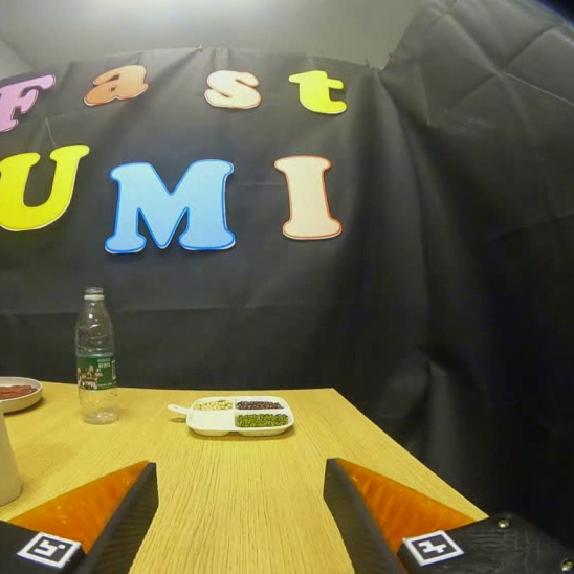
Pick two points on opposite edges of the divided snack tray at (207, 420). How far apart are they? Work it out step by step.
Actual span ≈ 16.1 cm
Opposite edges: (185, 415), (293, 415)
Span in pixels = 293 − 185 = 108 px
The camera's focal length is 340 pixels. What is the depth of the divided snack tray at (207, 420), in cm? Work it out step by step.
Depth = focal length × actual span ÷ span in pixels = 340 × 16.1 ÷ 108 = 50.7 cm
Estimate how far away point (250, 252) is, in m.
0.86
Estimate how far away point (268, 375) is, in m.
0.87
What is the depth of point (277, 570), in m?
0.16
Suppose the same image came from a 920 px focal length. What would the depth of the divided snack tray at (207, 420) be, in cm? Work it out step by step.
Depth = focal length × actual span ÷ span in pixels = 920 × 16.1 ÷ 108 = 137.1 cm
